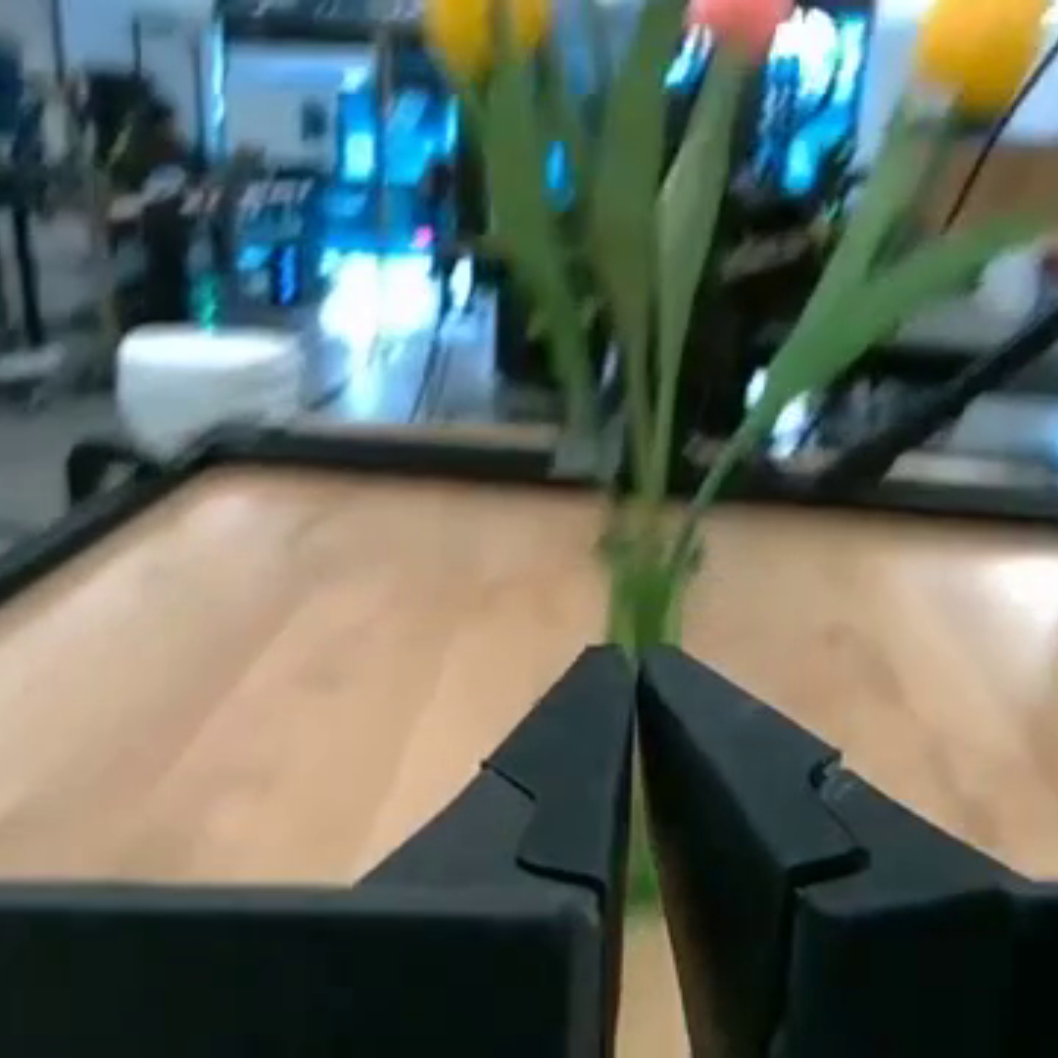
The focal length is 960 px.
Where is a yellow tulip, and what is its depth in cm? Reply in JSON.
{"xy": [962, 48], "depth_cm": 26.7}
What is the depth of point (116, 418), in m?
4.159
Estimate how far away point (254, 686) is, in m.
0.464
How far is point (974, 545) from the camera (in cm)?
69.4
